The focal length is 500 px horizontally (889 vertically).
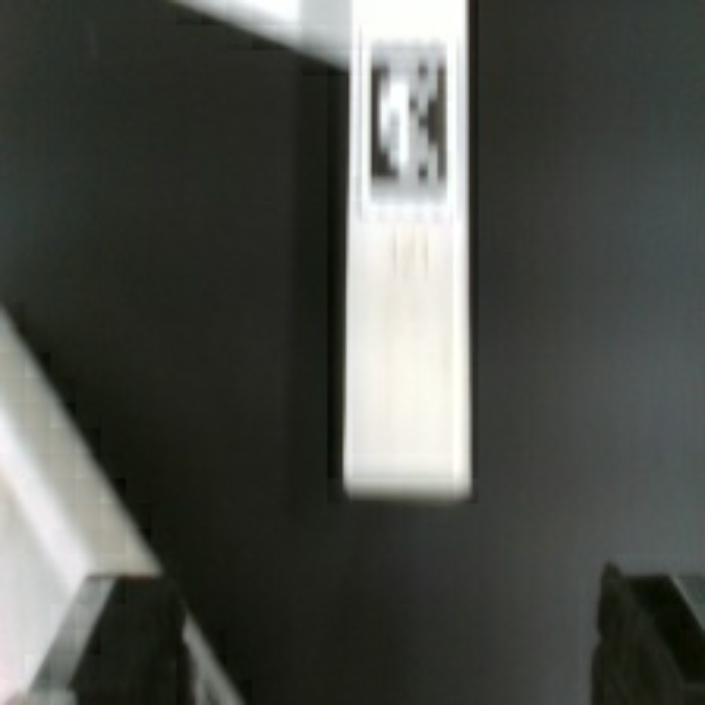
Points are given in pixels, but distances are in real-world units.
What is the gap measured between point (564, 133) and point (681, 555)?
7.9cm

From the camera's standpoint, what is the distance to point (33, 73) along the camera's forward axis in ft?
0.563

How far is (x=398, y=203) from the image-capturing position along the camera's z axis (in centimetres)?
13.0

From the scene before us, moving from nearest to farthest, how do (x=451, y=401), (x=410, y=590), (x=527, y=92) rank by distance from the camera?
1. (x=451, y=401)
2. (x=410, y=590)
3. (x=527, y=92)

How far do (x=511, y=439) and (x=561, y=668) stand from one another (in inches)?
1.49

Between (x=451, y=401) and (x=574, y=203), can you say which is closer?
(x=451, y=401)

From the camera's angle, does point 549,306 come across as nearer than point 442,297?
No

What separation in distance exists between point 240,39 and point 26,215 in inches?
3.06

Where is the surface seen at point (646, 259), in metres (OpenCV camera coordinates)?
(0.090, -0.015, 0.156)

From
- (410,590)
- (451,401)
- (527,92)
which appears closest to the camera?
(451,401)

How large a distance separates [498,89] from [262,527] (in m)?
0.110

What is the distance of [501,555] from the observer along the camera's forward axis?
0.474ft

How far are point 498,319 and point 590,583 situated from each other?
0.164 feet

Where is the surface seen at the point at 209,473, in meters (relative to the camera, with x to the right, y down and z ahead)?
(-0.045, 0.022, 0.151)

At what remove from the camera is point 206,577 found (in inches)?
5.76

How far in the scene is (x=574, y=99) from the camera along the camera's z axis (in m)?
0.164

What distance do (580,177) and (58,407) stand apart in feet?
0.555

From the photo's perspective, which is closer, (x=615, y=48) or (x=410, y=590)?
(x=410, y=590)

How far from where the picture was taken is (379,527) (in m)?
0.147

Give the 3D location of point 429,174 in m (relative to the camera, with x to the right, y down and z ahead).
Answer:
(0.019, -0.025, 0.131)

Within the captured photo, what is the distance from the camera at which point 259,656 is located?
14.3 centimetres

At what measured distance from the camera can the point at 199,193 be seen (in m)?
0.163

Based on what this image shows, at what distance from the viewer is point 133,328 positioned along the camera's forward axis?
158 mm
